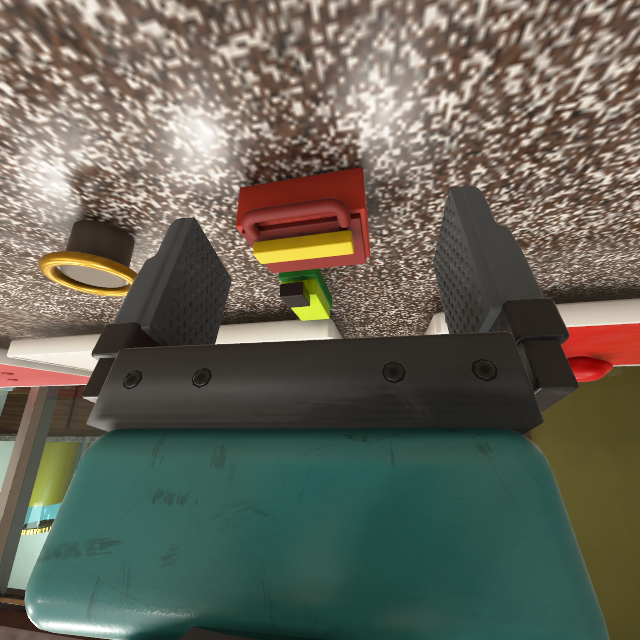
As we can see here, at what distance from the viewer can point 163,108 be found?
240 millimetres

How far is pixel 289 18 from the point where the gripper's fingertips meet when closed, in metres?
0.166

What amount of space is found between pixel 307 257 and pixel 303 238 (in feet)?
0.068

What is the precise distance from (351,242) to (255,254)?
0.097m

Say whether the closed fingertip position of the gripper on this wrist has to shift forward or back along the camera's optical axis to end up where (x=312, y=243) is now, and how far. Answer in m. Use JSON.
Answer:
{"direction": "forward", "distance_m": 0.164}

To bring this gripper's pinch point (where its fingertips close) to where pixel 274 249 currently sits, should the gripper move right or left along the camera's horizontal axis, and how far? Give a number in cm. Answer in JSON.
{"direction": "left", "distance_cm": 4.6}

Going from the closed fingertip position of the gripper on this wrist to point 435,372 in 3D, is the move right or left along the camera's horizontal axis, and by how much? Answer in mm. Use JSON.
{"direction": "right", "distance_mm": 23}

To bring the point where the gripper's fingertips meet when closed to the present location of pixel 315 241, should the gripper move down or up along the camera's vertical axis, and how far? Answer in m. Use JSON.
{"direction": "up", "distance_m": 0.043}

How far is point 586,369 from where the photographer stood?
0.771 m

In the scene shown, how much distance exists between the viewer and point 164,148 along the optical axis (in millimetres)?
275

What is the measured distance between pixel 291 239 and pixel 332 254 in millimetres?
43

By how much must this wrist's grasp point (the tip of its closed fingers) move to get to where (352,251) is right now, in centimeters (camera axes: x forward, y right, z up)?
(17.1, 3.1, 3.5)

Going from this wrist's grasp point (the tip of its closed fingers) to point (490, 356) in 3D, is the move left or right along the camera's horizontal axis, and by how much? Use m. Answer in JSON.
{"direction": "right", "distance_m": 0.034}

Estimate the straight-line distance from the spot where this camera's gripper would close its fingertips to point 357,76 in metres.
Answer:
0.172

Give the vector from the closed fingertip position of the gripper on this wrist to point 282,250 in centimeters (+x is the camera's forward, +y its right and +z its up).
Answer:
(17.0, -3.8, 3.5)

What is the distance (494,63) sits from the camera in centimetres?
21.0

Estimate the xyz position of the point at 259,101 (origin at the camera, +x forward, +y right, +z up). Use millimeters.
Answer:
(235, -47, 170)

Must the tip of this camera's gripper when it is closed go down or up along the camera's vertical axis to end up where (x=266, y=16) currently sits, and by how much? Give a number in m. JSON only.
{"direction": "up", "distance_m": 0.154}

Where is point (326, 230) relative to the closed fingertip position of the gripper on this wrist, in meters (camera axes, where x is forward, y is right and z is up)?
(0.169, 0.006, 0.055)

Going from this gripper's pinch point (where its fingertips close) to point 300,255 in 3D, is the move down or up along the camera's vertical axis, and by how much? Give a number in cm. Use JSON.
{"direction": "up", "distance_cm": 3.2}
